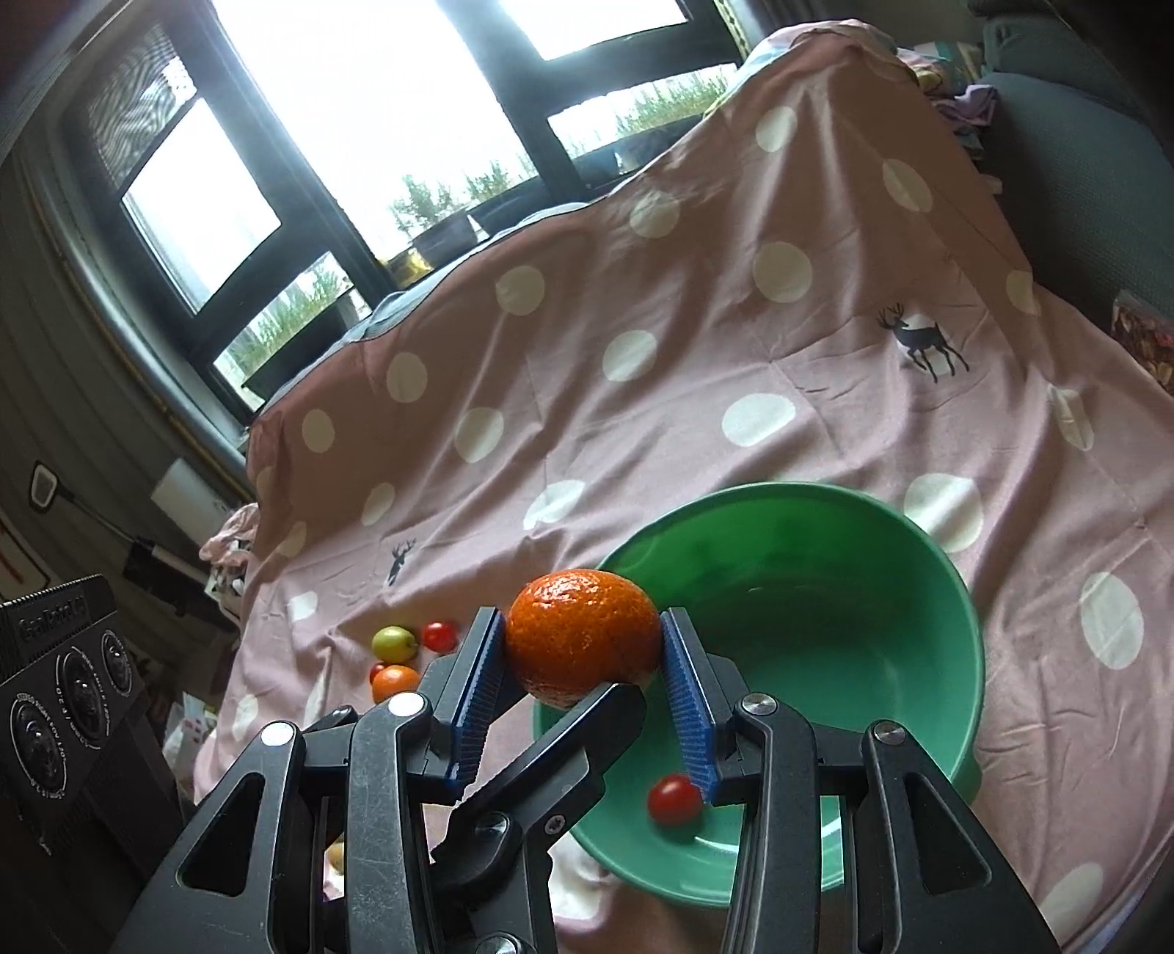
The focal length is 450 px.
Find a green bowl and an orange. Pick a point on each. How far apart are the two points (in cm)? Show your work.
Green bowl: pixel (841, 614), depth ≈ 22.4 cm
Orange: pixel (580, 630), depth ≈ 10.1 cm
Difference in the image plane ≈ 15.2 cm
Depth difference = 22.4 − 10.1 = 12.3 cm
Straight-line distance = √(difference in the image plane² + depth difference²) = √(15.2² + 12.3²) = 19.6 cm
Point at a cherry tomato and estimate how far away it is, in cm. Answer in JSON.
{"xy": [674, 800], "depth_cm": 18.7}
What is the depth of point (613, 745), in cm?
9.2
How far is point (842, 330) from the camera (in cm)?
37.2
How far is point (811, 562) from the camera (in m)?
0.241
